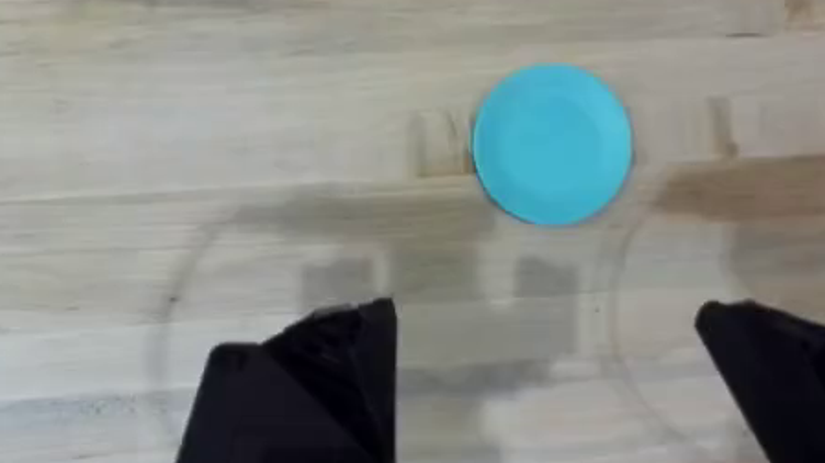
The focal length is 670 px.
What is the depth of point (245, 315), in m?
0.473
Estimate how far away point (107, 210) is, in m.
0.465
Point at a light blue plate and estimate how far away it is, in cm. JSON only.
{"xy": [552, 135], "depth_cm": 47.9}
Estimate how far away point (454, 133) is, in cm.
47.9
